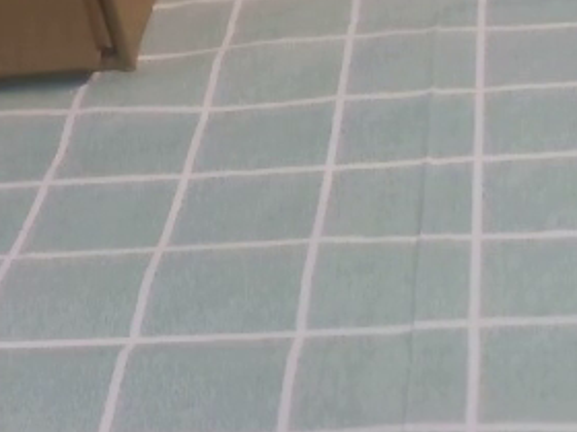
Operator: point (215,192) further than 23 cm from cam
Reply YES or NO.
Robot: YES
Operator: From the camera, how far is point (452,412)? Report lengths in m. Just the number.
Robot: 0.31
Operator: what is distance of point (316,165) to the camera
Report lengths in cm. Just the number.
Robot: 41
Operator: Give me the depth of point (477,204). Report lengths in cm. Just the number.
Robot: 38
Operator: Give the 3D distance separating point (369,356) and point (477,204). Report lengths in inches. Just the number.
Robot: 3
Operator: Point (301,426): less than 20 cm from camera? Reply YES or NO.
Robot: NO
